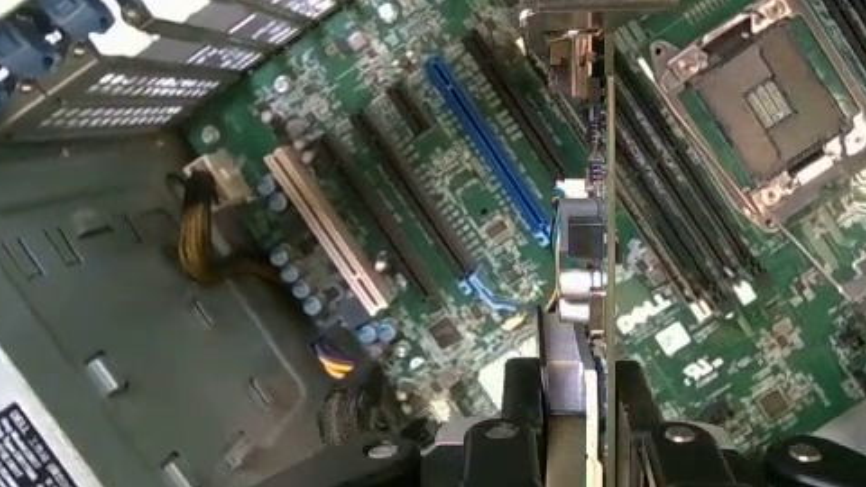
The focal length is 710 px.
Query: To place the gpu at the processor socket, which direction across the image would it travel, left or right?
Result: Right
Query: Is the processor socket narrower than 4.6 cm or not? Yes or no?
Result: No
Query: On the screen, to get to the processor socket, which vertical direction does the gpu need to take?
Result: Up
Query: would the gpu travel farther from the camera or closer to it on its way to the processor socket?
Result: Farther
